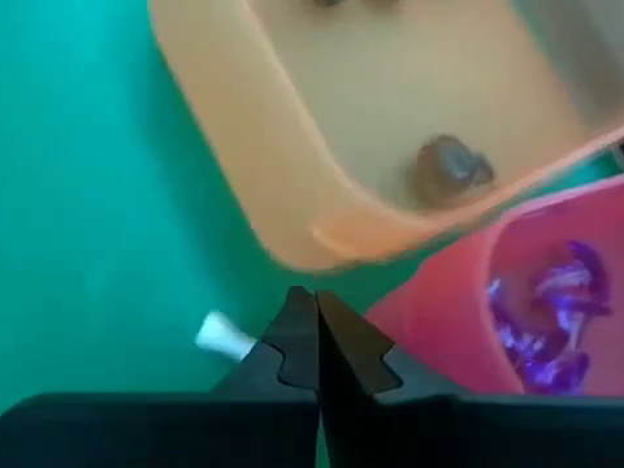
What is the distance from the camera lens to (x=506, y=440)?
3.6 cm

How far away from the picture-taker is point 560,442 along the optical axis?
37 millimetres

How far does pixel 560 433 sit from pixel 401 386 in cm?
2.6

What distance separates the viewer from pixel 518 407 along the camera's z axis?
0.035 meters

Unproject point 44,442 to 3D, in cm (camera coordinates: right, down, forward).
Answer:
(-2.2, 1.7, 3.3)

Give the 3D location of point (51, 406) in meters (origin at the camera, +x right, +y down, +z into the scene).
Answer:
(-0.021, 0.014, 0.032)

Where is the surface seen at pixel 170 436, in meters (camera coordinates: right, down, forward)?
(-0.012, 0.017, 0.033)

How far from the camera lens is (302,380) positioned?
6.2 centimetres

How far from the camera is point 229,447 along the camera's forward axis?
0.034m

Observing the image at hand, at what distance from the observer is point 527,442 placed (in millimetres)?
36

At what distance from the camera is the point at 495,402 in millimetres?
36

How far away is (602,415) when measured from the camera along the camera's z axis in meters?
0.036

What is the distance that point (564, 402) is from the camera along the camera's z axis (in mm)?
36
